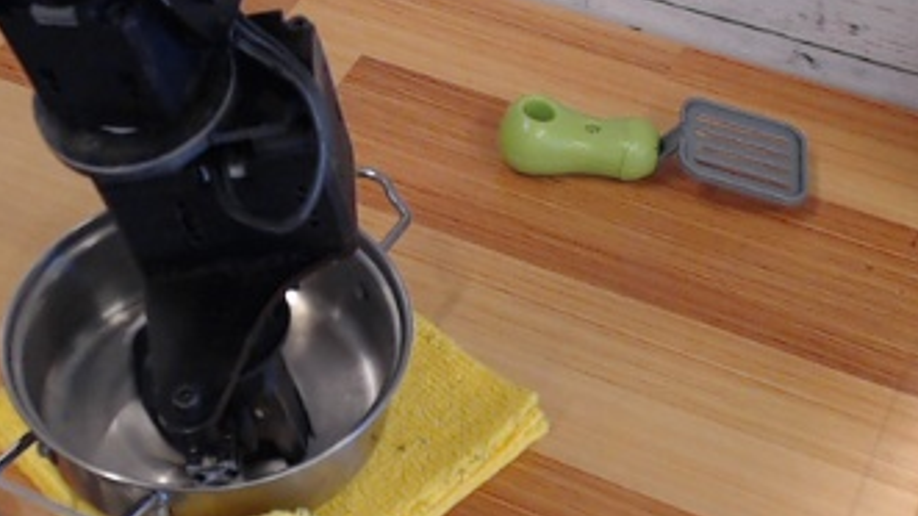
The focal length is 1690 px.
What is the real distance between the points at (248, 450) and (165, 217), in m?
0.076
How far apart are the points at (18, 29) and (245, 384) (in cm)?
9.4
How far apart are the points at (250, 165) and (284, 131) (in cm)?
1.1
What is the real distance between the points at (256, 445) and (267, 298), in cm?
5.6
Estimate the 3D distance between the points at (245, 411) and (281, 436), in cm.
1.4
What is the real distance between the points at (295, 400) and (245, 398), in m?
0.024
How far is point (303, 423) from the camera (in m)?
0.383
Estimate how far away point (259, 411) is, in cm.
35.6
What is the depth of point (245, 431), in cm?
36.3
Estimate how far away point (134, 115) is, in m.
0.313
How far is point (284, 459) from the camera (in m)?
0.395
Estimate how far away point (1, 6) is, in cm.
29.4
